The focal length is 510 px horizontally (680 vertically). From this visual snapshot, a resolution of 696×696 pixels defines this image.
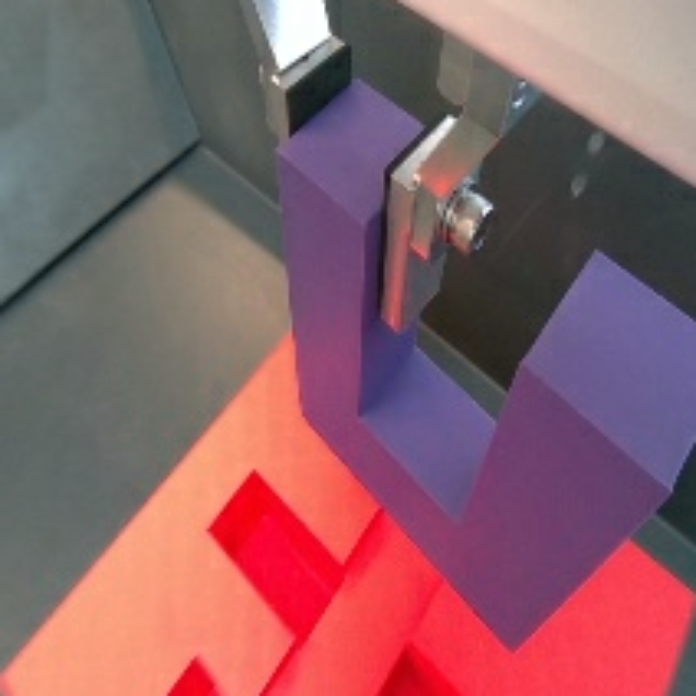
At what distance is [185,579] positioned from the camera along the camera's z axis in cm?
24.5

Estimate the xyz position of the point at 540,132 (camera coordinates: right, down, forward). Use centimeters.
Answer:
(10.5, -8.9, 28.4)

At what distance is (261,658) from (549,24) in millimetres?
223

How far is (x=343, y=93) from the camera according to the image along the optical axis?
14.1 cm

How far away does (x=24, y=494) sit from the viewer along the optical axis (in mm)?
321

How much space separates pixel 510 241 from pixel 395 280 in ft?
0.686

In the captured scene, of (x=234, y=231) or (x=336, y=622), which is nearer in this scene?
(x=336, y=622)

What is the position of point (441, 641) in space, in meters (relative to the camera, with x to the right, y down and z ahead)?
(0.042, 0.100, 0.232)

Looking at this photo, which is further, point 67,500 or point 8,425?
point 8,425

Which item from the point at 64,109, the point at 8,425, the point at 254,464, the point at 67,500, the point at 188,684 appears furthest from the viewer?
the point at 64,109

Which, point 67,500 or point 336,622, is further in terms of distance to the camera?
point 67,500

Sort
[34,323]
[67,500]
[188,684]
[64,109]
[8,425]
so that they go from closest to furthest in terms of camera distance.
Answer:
[188,684]
[67,500]
[8,425]
[34,323]
[64,109]

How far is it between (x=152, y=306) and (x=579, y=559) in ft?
1.132

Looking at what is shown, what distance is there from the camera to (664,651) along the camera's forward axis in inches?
9.05

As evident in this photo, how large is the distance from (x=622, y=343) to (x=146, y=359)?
0.333m

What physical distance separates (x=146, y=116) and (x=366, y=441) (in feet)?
1.241

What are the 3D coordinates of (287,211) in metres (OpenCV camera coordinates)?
(-0.017, -0.028, 0.143)

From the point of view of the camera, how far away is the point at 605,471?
10.1cm

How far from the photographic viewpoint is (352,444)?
191 millimetres

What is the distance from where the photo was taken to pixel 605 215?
0.905 ft

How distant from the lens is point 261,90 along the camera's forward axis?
1.290ft

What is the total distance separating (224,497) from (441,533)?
0.134 metres

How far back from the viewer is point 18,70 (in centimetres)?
40.3
